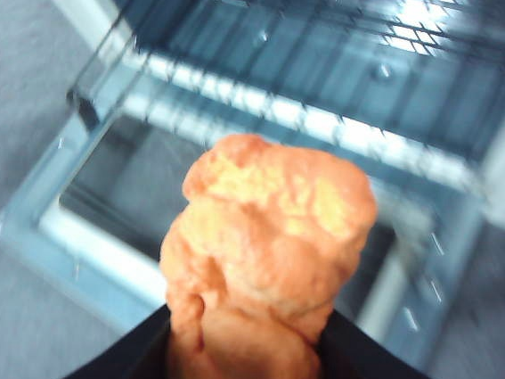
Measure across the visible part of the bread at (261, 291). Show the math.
Physical size ≈ 4.3 cm
Endpoints: (160, 267), (332, 309)
Size in pixels = √((332 - 160)² + (309 - 267)²) = 177 px
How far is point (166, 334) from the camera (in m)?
0.099
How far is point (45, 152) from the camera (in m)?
0.364
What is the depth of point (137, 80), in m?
0.336
